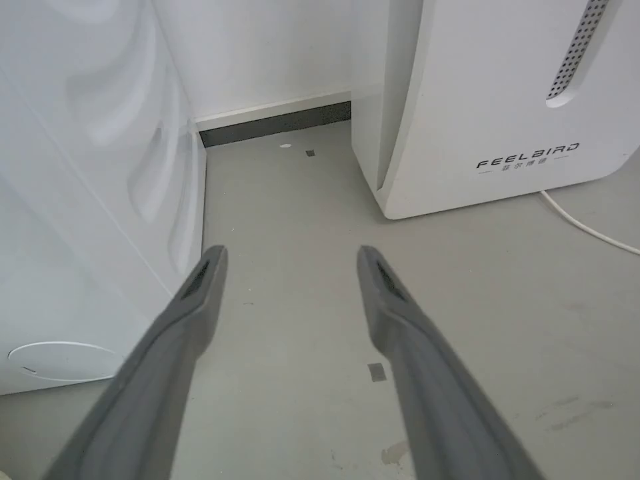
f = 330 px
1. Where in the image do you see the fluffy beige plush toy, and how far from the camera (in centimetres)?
Fluffy beige plush toy not visible
